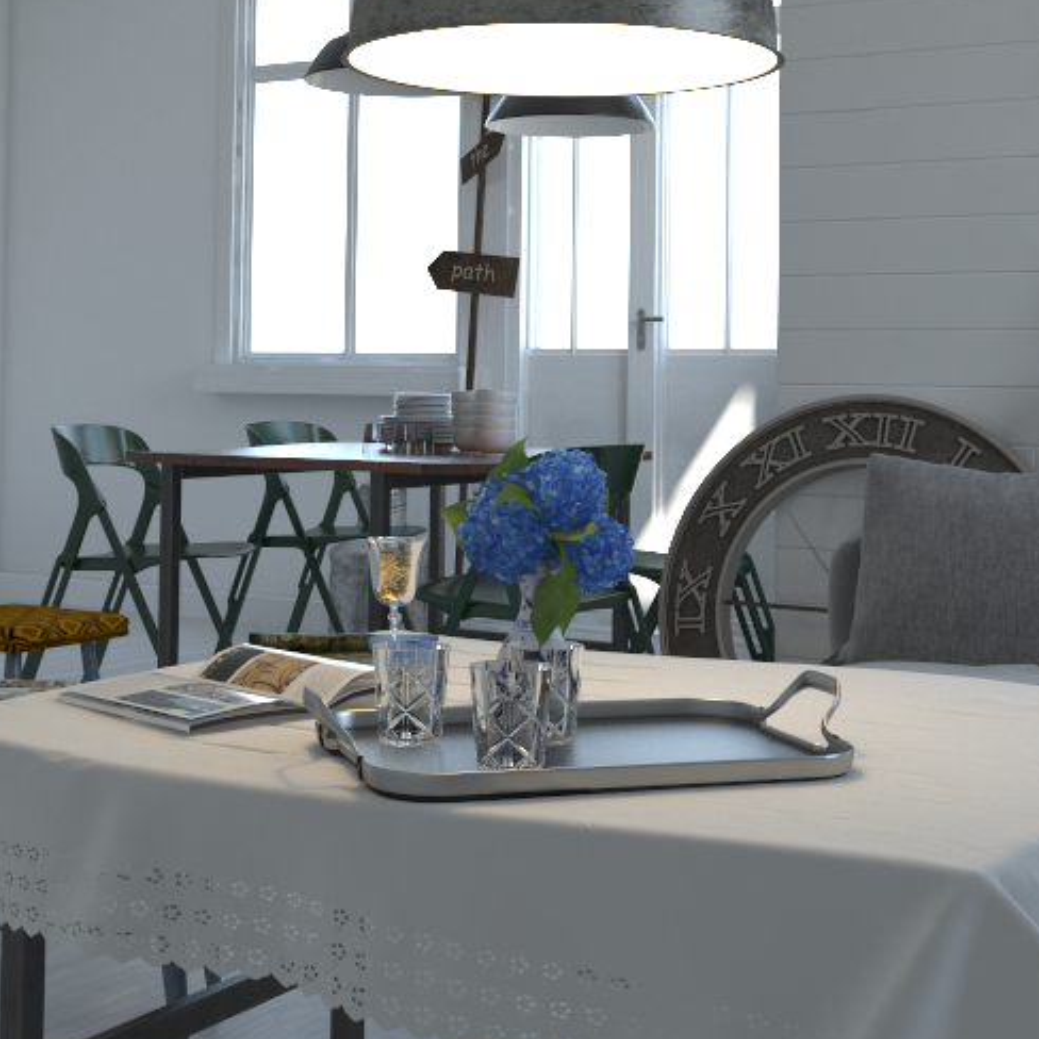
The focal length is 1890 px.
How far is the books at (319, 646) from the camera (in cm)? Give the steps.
Edges: (248, 643), (371, 643)
True size ~ 18.8 cm
Apparent size = 371 - 248 = 123 px
Distance from the camera = focal length * true size / apparent size = 1890 * 18.8 / 123 = 288.9 cm
